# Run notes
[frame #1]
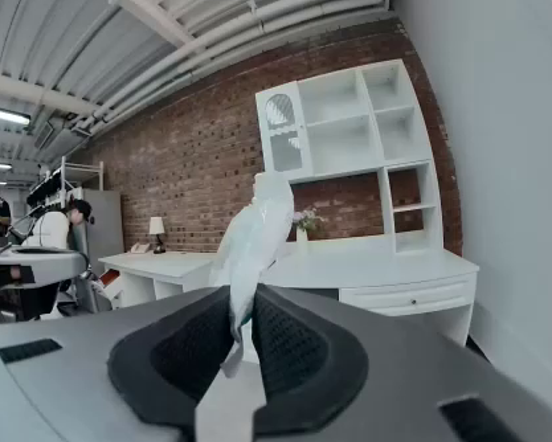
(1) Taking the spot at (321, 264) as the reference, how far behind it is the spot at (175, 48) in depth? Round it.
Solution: 0.3 m.
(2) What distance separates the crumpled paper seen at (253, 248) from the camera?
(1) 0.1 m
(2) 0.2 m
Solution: (1)
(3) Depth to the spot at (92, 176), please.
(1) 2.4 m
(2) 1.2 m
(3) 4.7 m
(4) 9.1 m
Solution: (1)
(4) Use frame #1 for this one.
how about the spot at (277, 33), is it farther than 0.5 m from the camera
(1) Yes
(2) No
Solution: (1)
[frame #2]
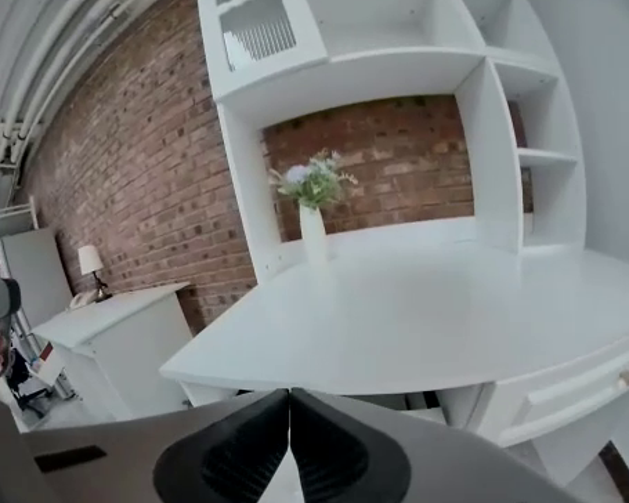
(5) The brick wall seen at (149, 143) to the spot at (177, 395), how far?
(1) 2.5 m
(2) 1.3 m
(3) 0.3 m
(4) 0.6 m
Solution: (2)
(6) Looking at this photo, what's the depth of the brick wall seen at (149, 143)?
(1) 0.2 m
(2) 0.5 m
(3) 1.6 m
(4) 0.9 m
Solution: (4)
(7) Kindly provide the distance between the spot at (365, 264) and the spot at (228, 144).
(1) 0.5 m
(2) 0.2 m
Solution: (1)
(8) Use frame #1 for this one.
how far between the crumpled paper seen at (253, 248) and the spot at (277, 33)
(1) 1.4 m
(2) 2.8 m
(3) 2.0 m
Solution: (3)
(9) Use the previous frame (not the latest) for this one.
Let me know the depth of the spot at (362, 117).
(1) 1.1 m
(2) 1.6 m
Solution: (1)
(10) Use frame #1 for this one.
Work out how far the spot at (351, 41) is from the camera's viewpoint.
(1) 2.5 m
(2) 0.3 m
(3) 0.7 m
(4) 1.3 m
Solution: (4)
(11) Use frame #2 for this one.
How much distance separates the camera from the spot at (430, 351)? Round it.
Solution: 0.2 m.
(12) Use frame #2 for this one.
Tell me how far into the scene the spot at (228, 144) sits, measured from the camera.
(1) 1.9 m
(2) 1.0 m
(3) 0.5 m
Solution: (3)
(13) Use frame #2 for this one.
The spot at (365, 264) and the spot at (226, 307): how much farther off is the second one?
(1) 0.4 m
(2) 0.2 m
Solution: (1)
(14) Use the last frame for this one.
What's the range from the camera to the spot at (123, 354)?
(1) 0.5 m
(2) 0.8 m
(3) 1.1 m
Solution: (1)
